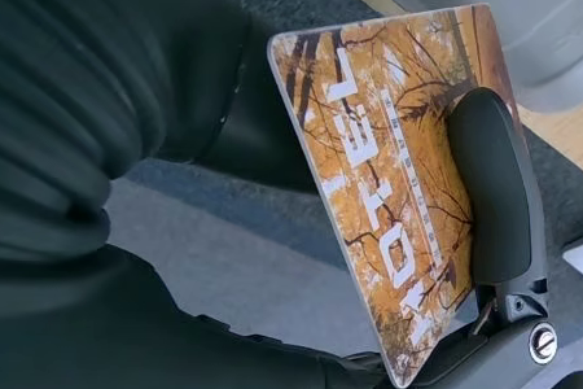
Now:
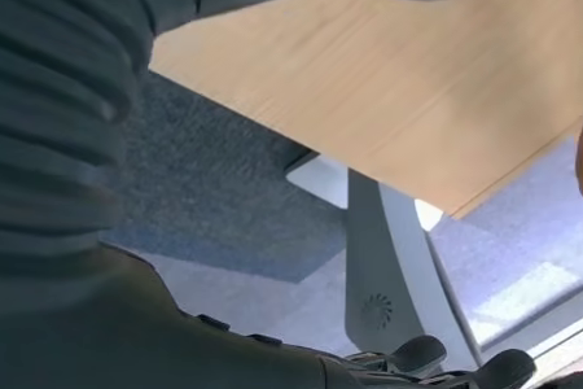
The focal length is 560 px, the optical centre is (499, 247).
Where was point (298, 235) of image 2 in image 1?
[557, 310]
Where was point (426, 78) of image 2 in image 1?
out of view
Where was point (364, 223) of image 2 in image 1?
out of view
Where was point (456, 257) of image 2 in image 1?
out of view
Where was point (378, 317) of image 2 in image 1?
out of view
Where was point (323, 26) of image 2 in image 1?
out of view
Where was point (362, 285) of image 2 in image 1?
out of view
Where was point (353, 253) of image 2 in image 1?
out of view
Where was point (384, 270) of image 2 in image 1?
out of view
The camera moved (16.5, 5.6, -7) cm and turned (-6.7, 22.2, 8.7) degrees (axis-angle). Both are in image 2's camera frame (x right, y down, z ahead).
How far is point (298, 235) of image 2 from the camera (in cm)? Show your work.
Match in image 1: (557, 310)
Lens distortion: small
With the camera's turn undone = (557, 310) rotated by (6.7, -22.2, -8.7) degrees = (341, 252)
Disparity in x = 341 - 298 = 43 px
Pixels from centre = 341 - 499 = -158 px
Depth = (focal length * move right - pixels from centre * move ahead) / disparity = (560 * 16.5 - (-158) * (-7)) / 43 = (9240 - 1106) / 43 = 8134 / 43 = 189.2 cm
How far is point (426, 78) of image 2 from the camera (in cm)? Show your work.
Match in image 1: out of view, so can't triangulate
Depth ~ 44.8 cm
